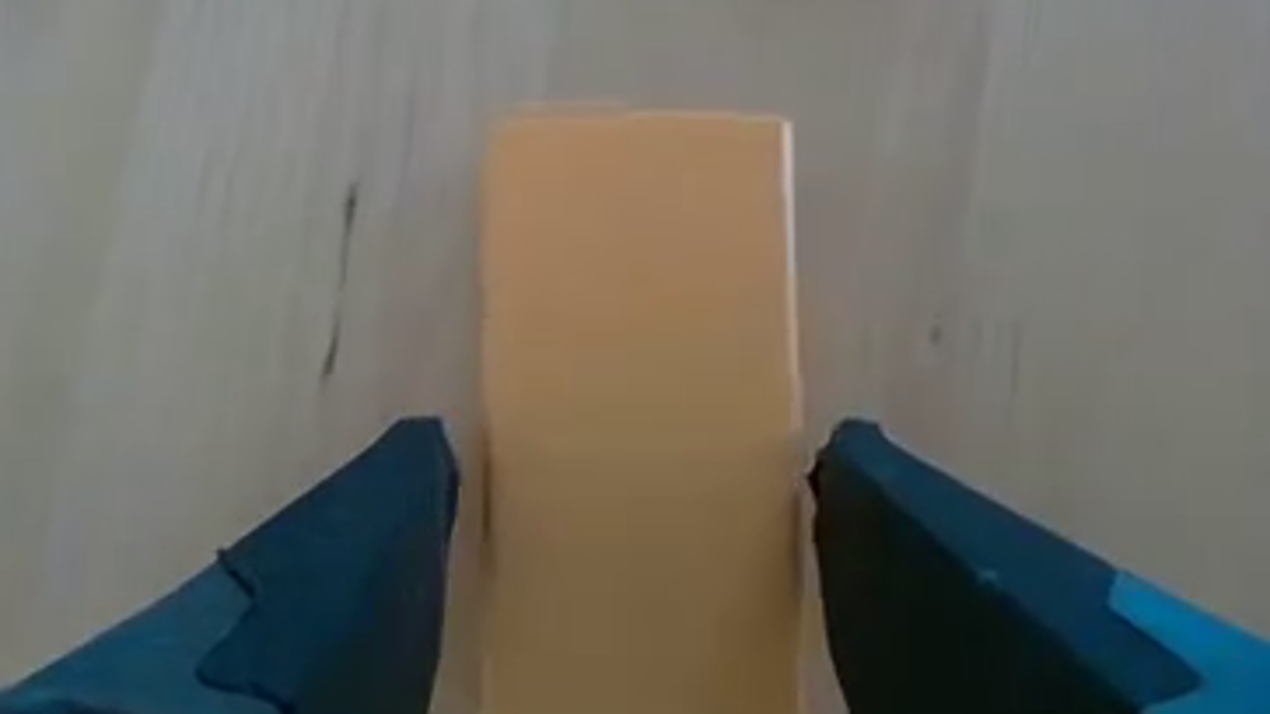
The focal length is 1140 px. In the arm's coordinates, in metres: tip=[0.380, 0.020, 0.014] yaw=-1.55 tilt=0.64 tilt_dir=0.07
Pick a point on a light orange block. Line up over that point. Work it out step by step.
Light orange block: at (641, 404)
Going straight down, the gripper lands at: (629, 487)
Offset right in the picture ~ 0.001 m
Offset up in the picture ~ 0.007 m
Picture right, in the arm's axes = (cos(yaw), sin(yaw)) = (cos(-1.55), sin(-1.55)) = (0.021, -1.000)
Picture up, in the arm's axes = (-sin(yaw), cos(yaw)) = (1.000, 0.021)
Move = offset right * picture right + offset up * picture up = 0.001 * (0.021, -1.000) + 0.007 * (1.000, 0.021) = (0.007, -0.001) m
Target = tip + move = (0.380, 0.020) + (0.007, -0.001) = (0.387, 0.019) m
Length of the move = sqrt(0.007**2 + (-0.001)**2) = 0.007 m
Lined up before moving (within 0.02 m)? 0.007 < 0.02, so yes
